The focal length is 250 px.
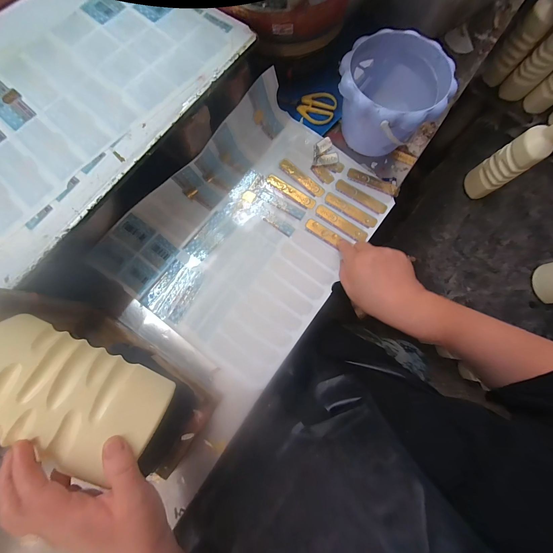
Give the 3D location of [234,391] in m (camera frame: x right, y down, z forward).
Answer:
(-0.060, 0.167, 0.368)

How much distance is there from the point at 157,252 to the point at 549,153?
2.666 feet

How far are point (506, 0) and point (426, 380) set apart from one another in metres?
0.853

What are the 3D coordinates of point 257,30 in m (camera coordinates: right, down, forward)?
(-0.026, -0.337, 0.349)

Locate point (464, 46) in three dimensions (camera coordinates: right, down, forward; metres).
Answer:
(0.372, -0.456, 0.504)

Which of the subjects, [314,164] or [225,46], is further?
[314,164]

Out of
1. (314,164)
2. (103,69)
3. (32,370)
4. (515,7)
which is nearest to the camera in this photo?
(32,370)

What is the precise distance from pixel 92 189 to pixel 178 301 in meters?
0.179

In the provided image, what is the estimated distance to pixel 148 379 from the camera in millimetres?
282

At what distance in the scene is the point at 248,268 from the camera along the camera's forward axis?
1.313ft

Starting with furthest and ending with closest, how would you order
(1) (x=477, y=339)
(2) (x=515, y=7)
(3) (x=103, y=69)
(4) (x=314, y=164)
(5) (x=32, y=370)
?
(2) (x=515, y=7), (4) (x=314, y=164), (3) (x=103, y=69), (1) (x=477, y=339), (5) (x=32, y=370)

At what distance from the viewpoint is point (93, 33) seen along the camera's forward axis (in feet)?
1.119

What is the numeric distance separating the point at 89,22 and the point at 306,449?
1.936 ft

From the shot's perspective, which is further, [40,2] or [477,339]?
[40,2]

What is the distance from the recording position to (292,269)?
398mm

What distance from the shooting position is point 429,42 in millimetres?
358

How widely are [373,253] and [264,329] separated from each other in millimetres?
193

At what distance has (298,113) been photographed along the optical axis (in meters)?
0.458

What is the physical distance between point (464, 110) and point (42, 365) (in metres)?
1.297

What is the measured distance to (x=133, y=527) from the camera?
217 millimetres

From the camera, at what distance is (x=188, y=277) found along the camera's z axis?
1.302ft

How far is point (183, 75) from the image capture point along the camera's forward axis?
321 mm

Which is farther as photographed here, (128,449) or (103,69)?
(103,69)
